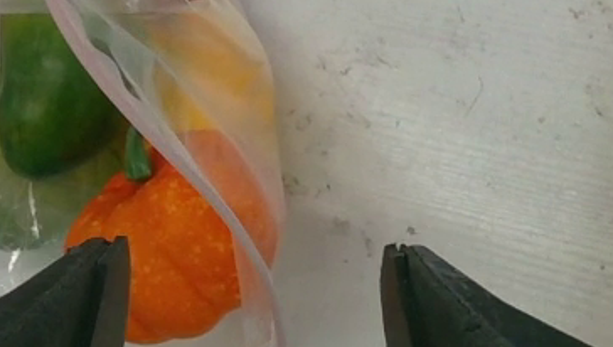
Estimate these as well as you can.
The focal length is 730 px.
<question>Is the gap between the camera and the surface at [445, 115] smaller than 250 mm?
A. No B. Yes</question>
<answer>A</answer>
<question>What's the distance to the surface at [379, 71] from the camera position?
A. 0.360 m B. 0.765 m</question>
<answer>A</answer>
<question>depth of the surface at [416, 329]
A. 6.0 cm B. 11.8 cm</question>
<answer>B</answer>
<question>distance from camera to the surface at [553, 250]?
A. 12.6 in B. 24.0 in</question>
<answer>A</answer>
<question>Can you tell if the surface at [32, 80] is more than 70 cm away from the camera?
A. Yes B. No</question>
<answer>B</answer>
